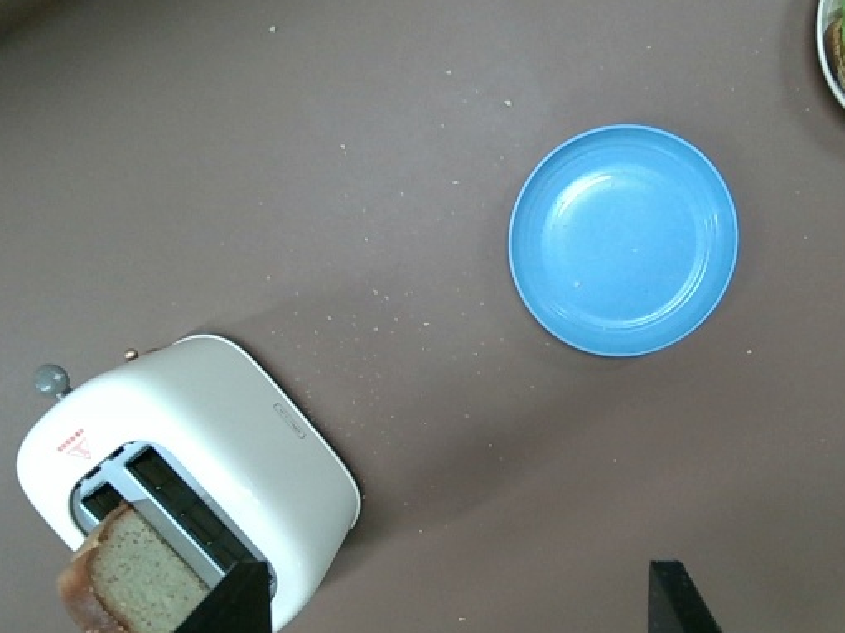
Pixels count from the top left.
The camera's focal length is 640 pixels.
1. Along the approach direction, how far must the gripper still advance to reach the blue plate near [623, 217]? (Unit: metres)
About 0.41 m
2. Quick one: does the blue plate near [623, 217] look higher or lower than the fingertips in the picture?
Higher
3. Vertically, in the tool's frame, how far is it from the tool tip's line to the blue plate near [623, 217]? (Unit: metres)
0.13 m up
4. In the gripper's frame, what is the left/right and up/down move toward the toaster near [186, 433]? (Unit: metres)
0.21 m to the left, 0.03 m down
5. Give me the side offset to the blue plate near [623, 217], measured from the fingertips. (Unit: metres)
0.12 m to the right
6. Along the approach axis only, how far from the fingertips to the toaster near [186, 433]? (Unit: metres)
About 0.27 m
